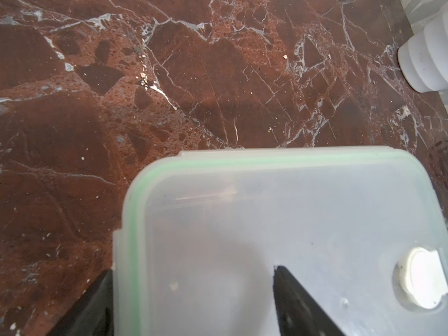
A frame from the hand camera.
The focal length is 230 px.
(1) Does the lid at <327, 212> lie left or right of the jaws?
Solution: right
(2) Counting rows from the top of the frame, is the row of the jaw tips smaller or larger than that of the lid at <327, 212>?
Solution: larger
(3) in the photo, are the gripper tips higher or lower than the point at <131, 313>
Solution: higher
